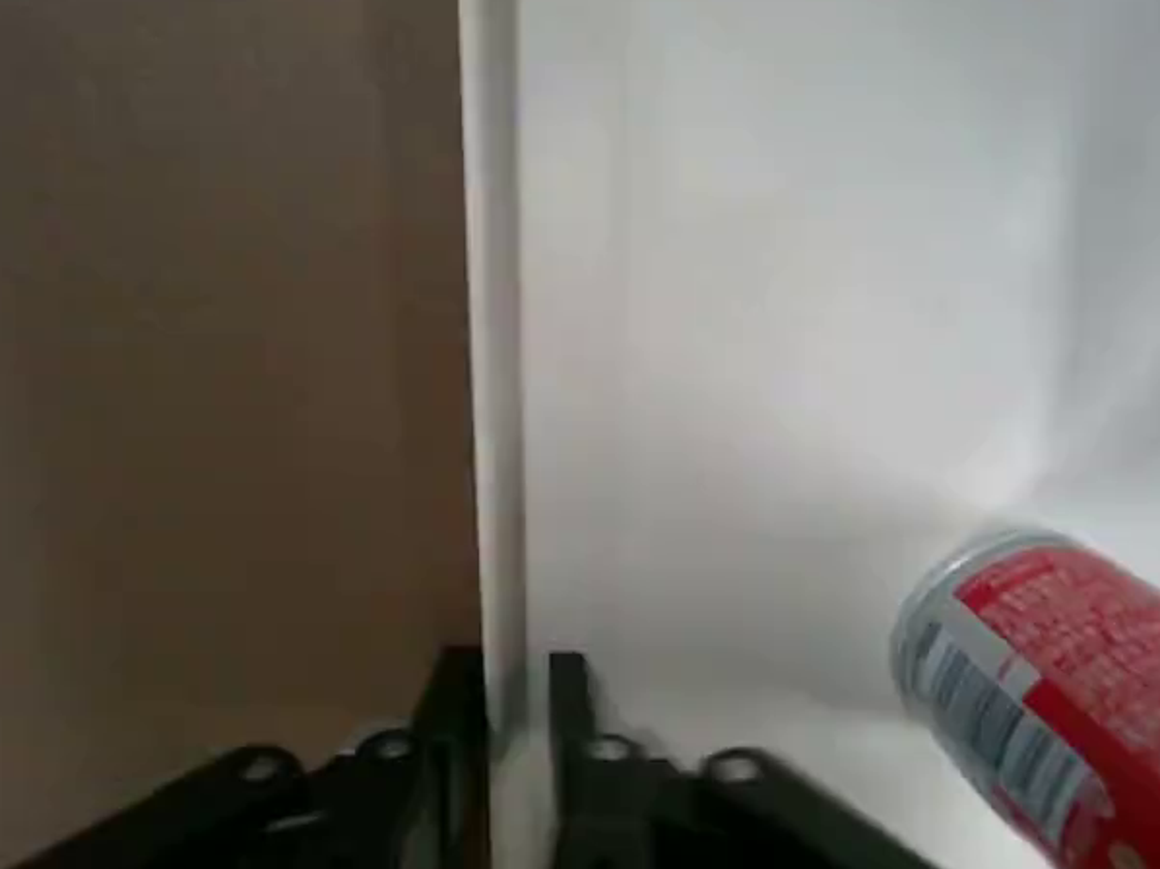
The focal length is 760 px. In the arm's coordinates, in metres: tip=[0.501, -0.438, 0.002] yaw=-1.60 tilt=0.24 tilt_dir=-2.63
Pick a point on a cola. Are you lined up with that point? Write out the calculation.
Cola: pixel (1034, 707)
Spot straight below the gripper: (520, 691)
Offset right in the picture ≈ 0.077 m
Offset up in the picture ≈ 0.022 m, ignoring height (the point only appears below the landing spot because of the viewpoint)
Picture right, in the arm's axes = (cos(yaw), sin(yaw)) = (cos(-1.60), sin(-1.60)) = (-0.029, -1.000)
Picture up, in the arm's axes = (-sin(yaw), cos(yaw)) = (1.000, -0.029)
Move = offset right · picture right + offset up · picture up = 0.077 · (-0.029, -1.000) + 0.022 · (1.000, -0.029) = (0.020, -0.078) m
Target = tip + move = (0.501, -0.438) + (0.020, -0.078) = (0.521, -0.516) m
Distance to move = √(0.020² + (-0.078)²) = 0.081 m
Lined up (within 0.02 m)? 0.081 ≥ 0.02, so no
